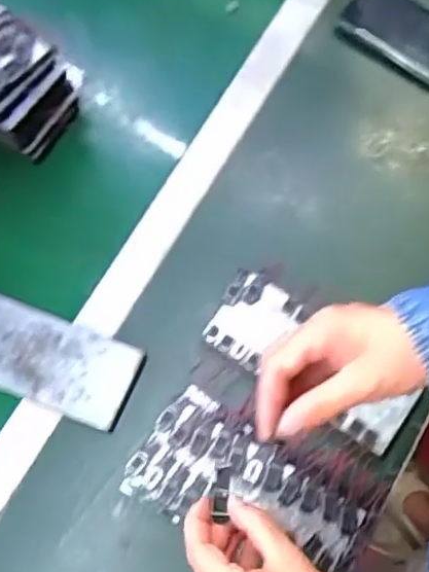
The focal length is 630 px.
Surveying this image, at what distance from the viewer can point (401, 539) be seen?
3.763 feet

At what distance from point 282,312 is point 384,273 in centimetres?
20.5

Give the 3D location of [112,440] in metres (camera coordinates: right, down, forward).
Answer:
(-0.093, 0.145, 0.579)

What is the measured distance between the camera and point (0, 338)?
0.61 metres

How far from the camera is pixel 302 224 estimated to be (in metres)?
0.72

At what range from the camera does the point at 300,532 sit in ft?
1.61

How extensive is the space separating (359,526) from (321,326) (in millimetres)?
213

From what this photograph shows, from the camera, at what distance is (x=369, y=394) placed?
0.36 metres

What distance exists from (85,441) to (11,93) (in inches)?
12.32

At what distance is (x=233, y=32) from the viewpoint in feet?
2.59

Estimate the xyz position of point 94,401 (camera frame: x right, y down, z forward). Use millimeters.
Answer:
(-108, 109, 583)

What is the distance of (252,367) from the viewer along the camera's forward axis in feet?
1.89

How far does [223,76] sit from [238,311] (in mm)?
344

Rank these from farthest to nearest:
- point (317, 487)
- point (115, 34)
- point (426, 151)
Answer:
point (115, 34), point (426, 151), point (317, 487)

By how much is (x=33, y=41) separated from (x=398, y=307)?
0.43 metres

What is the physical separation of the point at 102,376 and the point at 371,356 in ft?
1.00

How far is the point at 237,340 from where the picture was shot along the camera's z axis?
587 millimetres

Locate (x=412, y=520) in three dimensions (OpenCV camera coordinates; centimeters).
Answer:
(38.6, 45.6, 114.5)

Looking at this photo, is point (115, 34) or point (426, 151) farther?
point (115, 34)

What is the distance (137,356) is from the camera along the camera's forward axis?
23.61 inches

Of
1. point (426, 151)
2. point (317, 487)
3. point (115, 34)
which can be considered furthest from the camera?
point (115, 34)

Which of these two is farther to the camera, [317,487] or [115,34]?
[115,34]
